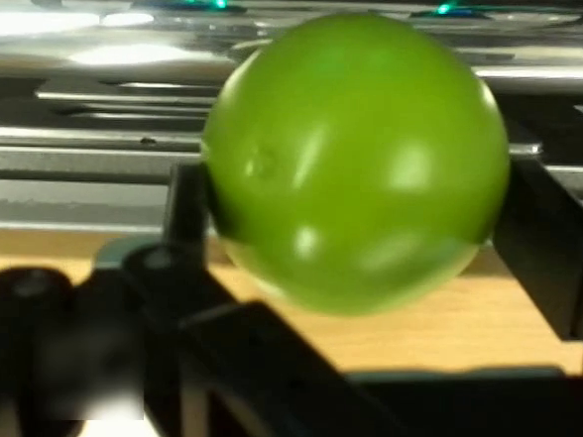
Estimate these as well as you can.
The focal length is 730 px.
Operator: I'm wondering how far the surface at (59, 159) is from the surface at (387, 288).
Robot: 3.7 inches.
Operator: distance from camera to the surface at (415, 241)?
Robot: 5.4 inches.
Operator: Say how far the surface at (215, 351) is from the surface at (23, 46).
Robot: 5.1 inches.
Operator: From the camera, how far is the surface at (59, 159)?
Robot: 7.3 inches.
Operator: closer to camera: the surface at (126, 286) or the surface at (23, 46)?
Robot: The surface at (126, 286).
